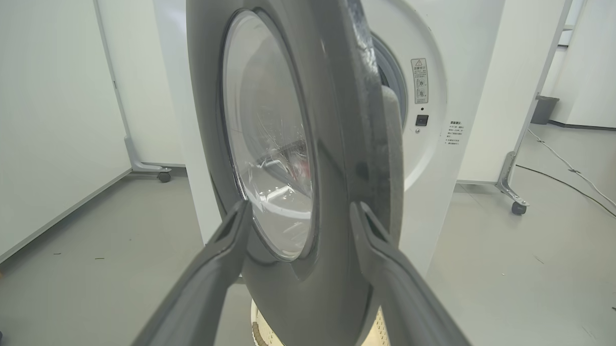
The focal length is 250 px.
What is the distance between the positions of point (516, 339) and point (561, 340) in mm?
106

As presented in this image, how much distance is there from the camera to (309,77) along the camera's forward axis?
108mm

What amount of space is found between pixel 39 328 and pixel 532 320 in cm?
114.5

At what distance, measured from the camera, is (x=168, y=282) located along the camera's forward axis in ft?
2.154

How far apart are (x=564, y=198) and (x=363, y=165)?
60.30 inches

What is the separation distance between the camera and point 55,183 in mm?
778

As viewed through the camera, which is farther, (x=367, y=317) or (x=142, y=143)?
(x=142, y=143)

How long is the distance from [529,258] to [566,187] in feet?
2.535

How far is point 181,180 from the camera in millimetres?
1203

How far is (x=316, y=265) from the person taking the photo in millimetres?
154

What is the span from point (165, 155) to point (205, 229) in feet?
2.357

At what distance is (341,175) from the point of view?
0.109 metres

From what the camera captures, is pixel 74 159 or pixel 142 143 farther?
pixel 142 143

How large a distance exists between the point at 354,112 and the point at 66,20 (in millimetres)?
1140

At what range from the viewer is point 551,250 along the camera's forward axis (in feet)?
2.570

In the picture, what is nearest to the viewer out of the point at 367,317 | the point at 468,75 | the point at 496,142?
the point at 367,317

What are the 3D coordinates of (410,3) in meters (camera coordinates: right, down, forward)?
(0.156, -0.257, 0.359)

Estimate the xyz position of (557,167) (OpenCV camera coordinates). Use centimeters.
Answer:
(149.9, -3.3, 141.8)

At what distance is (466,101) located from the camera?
0.413 meters

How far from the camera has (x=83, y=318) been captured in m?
0.543

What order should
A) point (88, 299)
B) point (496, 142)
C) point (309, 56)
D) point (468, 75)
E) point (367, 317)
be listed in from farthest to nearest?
point (496, 142), point (88, 299), point (468, 75), point (367, 317), point (309, 56)

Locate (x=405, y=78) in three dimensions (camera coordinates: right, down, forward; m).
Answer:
(0.169, -0.162, 0.420)

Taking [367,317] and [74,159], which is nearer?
[367,317]
